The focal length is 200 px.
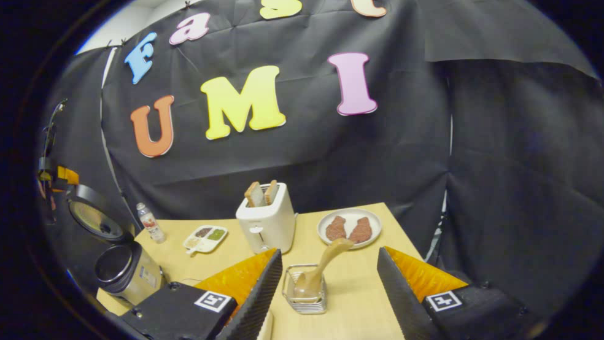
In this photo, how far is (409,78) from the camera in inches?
27.17

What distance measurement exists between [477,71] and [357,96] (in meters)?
0.542

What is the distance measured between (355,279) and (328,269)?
7.8 cm

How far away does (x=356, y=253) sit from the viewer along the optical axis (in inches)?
18.53

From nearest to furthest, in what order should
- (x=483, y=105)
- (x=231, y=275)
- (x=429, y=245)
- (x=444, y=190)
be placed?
(x=231, y=275)
(x=483, y=105)
(x=444, y=190)
(x=429, y=245)

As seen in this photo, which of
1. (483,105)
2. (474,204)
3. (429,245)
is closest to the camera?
(483,105)

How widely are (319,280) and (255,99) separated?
75.0 cm

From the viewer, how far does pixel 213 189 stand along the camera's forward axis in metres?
0.852

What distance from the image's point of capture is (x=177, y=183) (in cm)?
83.9

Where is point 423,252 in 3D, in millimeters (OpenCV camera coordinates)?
(729, 578, 943)

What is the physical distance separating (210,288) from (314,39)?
3.069 feet

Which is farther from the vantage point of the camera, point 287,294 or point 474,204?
point 474,204

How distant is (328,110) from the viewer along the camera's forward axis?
0.759m

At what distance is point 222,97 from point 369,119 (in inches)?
24.96

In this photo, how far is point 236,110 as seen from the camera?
2.534 feet

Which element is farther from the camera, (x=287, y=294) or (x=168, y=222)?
(x=168, y=222)

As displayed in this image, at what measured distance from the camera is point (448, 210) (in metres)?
0.792

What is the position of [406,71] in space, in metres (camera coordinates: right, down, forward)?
(0.443, -0.504, 0.683)

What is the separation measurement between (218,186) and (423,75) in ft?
3.599

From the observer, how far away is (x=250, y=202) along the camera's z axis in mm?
561

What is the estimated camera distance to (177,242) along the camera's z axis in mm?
637

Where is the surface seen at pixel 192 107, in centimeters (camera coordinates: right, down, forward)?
(-50.2, -31.5, 75.3)

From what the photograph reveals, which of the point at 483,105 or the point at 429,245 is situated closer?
the point at 483,105
